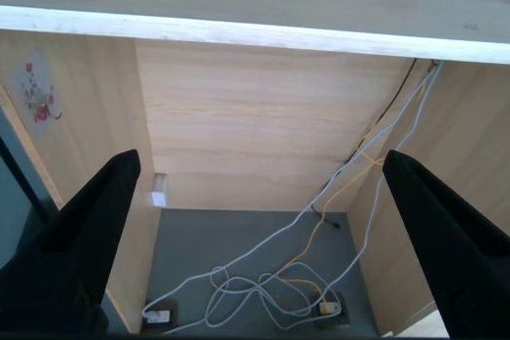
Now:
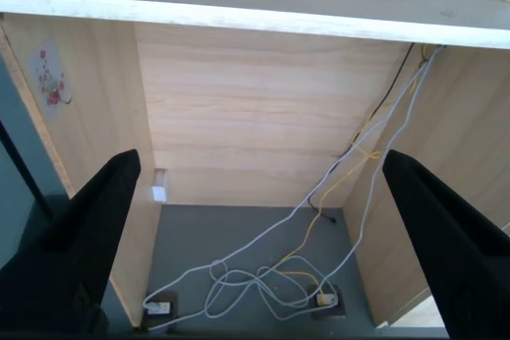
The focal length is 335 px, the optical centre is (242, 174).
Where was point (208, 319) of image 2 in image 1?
[209, 328]
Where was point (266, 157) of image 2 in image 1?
[269, 162]
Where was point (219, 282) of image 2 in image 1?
[220, 290]
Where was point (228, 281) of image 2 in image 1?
[229, 289]
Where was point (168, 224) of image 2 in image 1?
[168, 229]
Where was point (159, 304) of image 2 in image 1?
[159, 312]
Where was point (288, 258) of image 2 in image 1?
[290, 265]
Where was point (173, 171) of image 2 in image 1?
[173, 175]
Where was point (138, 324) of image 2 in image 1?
[137, 333]
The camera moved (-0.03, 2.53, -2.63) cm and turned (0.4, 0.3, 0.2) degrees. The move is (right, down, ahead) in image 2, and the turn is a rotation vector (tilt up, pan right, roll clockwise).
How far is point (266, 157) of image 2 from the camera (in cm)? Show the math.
In image 1: (269, 162)
Lens distortion: small
Corrected for the turn = (269, 162) rotated by (-0.4, -0.3, -0.2) degrees = (267, 164)
Parallax in y = 164 − 157 = 7 px, too small to triangulate
Estimated depth ≈ 115.9 cm
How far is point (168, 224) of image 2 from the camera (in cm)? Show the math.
In image 1: (168, 229)
Lens distortion: small
Corrected for the turn = (168, 229) rotated by (-0.4, -0.3, -0.2) degrees = (166, 232)
Parallax in y = 232 − 224 = 8 px, too small to triangulate
Estimated depth ≈ 126.8 cm
